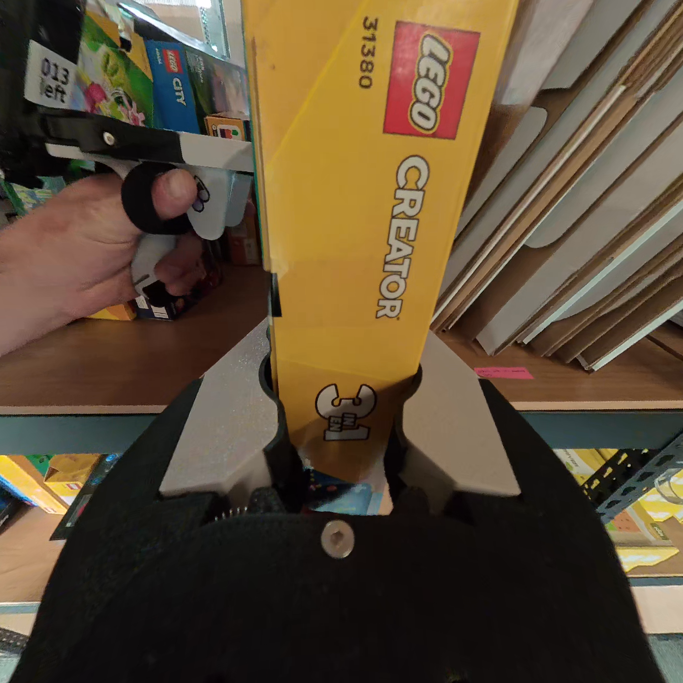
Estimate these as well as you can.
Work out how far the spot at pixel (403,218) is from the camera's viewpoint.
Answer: The camera is 2.6 inches from the spot at pixel (403,218).
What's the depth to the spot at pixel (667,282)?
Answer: The camera is 8.7 inches from the spot at pixel (667,282).
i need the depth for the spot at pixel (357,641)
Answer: Roughly 1.5 inches from the viewpoint.
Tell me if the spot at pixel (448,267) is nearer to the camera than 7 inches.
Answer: No.
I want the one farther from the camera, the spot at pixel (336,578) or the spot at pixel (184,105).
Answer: Looks like the spot at pixel (184,105).
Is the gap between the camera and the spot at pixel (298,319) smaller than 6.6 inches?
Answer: Yes.
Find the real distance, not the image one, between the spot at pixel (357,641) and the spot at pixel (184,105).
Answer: Roughly 20.0 inches in a straight line.
